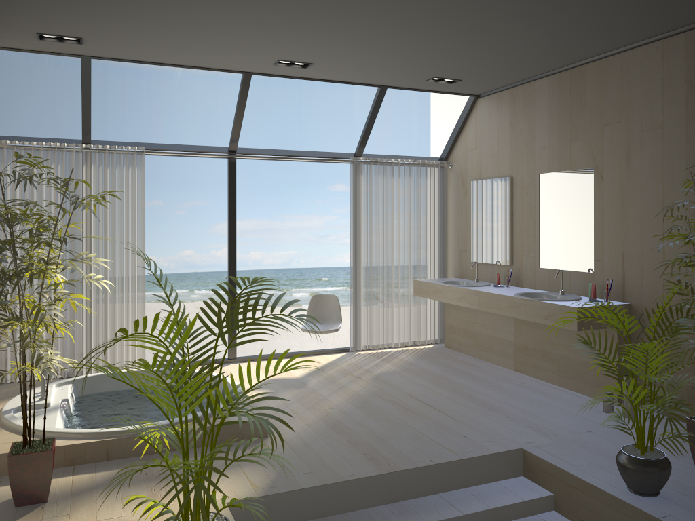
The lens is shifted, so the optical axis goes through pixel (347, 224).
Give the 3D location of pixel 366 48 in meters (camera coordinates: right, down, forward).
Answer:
(0.15, -1.37, 4.68)

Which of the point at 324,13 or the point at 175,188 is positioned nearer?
the point at 324,13

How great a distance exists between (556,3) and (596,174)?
1.70m

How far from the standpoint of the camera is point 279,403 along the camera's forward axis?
4629 mm

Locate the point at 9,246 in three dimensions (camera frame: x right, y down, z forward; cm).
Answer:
(-158, 10, 282)

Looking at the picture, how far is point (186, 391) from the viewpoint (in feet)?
7.68

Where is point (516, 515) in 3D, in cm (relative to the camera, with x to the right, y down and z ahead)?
(94, 162, 335)

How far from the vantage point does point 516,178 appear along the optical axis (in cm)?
583

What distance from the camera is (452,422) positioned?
4182 millimetres

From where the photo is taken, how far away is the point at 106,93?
1502 cm

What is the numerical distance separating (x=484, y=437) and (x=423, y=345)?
2.94 meters

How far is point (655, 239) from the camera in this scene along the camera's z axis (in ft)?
14.4

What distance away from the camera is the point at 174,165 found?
1576cm

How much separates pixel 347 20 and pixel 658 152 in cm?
244

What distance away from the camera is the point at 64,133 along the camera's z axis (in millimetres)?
14493

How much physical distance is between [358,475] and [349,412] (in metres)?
1.12

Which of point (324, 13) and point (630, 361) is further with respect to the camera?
point (324, 13)

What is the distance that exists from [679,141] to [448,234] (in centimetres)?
303

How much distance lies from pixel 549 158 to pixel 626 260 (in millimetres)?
1210

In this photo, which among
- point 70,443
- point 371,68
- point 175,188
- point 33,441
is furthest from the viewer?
point 175,188

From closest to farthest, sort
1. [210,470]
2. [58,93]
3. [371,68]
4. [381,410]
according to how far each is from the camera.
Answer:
[210,470] → [381,410] → [371,68] → [58,93]

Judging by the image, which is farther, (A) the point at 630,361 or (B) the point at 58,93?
(B) the point at 58,93

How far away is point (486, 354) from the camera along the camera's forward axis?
6.04m
